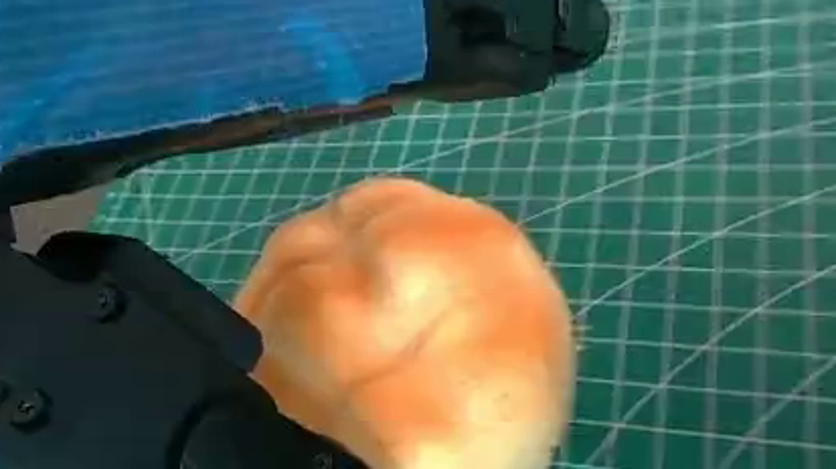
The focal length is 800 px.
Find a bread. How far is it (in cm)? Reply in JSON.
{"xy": [407, 308], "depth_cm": 14.7}
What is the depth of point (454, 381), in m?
0.142
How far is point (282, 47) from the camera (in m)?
0.072
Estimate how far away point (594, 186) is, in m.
0.207
